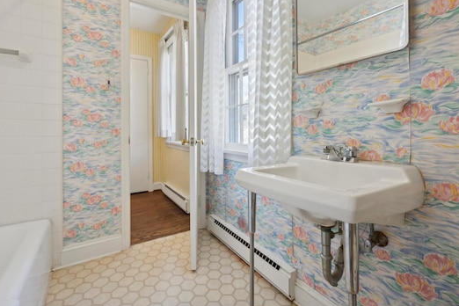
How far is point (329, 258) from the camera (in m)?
0.907
